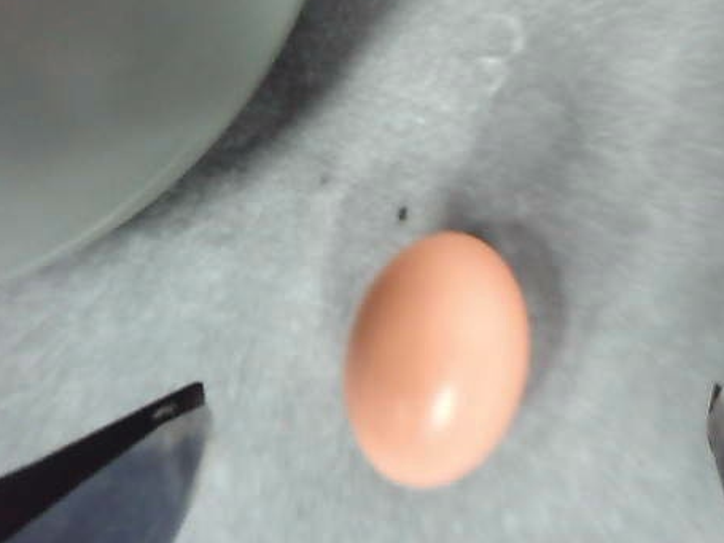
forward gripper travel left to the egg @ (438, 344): 1.0in
